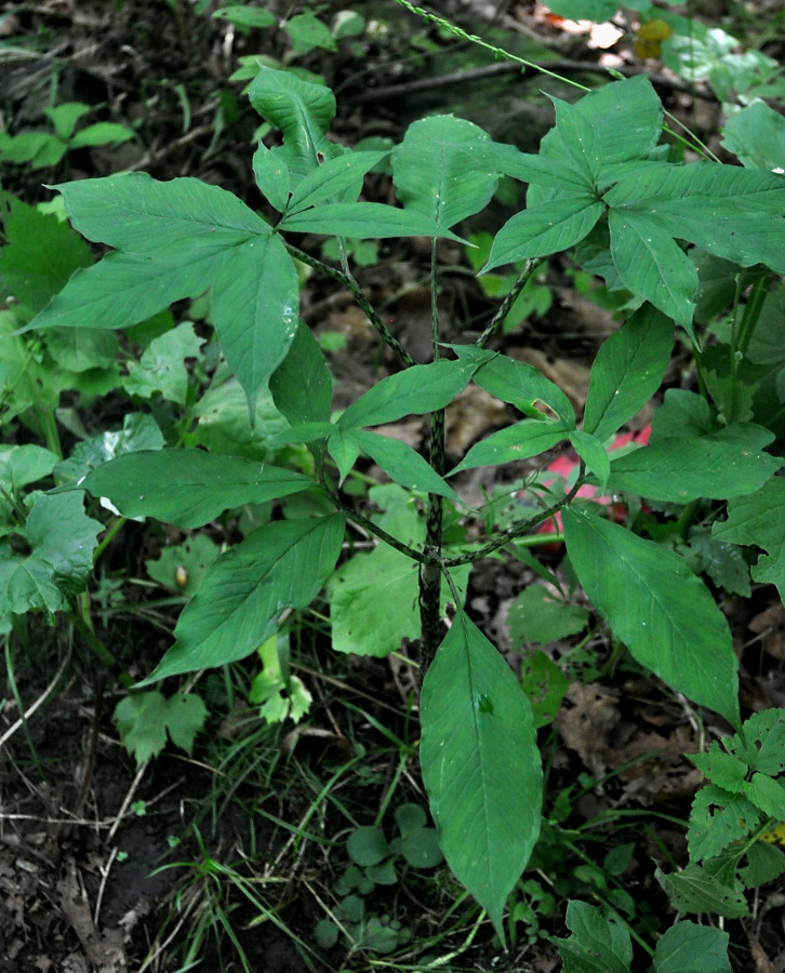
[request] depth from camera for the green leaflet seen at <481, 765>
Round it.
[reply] 49 cm
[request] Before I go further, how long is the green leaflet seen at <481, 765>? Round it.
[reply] 13 cm
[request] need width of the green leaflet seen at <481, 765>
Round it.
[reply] 5 cm
